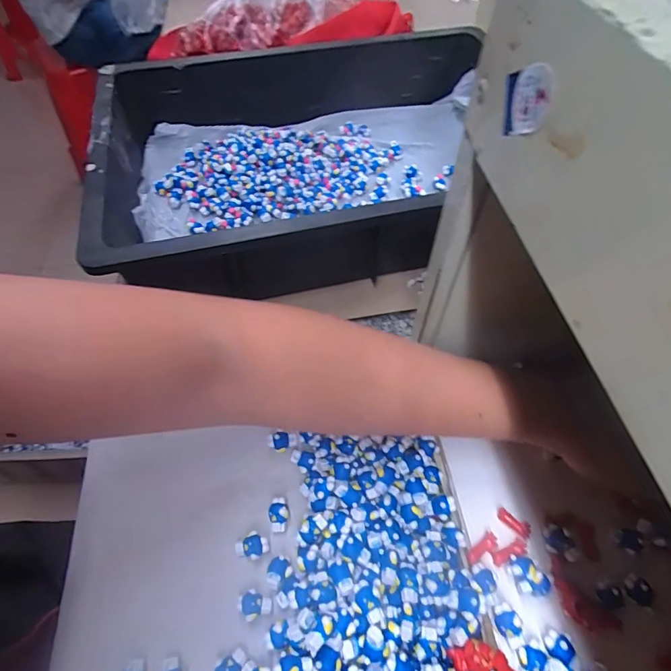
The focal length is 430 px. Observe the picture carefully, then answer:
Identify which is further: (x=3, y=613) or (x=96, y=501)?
(x=3, y=613)

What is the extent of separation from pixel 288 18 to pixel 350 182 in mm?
323

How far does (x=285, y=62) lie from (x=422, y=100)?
0.609 ft

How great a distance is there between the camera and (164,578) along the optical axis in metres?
0.283

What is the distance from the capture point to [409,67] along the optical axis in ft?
1.731

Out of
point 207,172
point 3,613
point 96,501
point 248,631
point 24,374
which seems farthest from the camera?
point 207,172

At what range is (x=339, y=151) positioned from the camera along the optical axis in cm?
51.1

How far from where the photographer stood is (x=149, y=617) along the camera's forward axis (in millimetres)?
269

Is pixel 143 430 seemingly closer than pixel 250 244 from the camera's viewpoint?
Yes

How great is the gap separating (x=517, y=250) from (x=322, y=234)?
5.96 inches

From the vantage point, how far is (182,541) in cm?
29.6

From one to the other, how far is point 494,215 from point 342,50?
40.4 cm

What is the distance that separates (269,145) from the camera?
48.9 cm

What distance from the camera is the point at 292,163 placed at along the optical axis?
48.6cm

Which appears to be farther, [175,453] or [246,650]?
[175,453]

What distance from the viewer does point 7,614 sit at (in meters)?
0.348

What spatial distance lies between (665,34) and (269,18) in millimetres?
655

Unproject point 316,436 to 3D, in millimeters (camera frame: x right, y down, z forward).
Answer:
(-15, 77, 326)

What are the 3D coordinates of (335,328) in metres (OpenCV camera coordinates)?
(0.000, -0.004, 0.246)

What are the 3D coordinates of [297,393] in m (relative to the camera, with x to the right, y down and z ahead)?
(-0.022, 0.034, 0.252)

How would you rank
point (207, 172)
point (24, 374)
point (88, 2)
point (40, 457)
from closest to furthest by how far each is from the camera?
point (24, 374), point (207, 172), point (40, 457), point (88, 2)

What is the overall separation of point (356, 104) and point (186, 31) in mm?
298

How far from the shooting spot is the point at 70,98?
1177 millimetres
